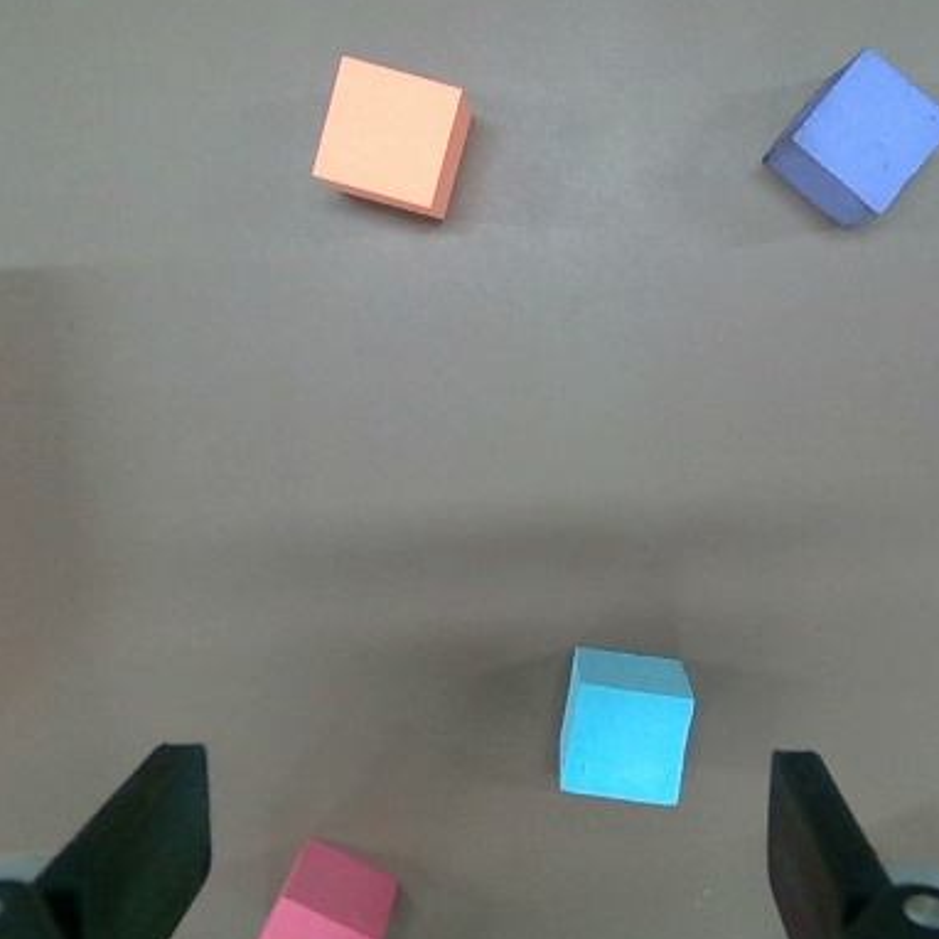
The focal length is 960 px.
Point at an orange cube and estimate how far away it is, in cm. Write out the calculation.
Position in the image: (394, 129)
Edges: (375, 199), (411, 74)
Size in pixels = √((411 - 375)² + (199 - 74)²) = 130 px
Real size ≈ 6.1 cm
Depth = focal length · real size / size in pixels = 960 · 6.1 / 130 = 45.0 cm
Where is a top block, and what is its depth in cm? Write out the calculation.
Position in the image: (871, 129)
Edges: (812, 200), (908, 82)
Size in pixels = √((908 - 812)² + (200 - 82)²) = 152 px
Real size ≈ 7.3 cm
Depth = focal length · real size / size in pixels = 960 · 7.3 / 152 = 46.1 cm
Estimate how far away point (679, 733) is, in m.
0.483
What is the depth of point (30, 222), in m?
0.514
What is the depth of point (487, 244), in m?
0.520
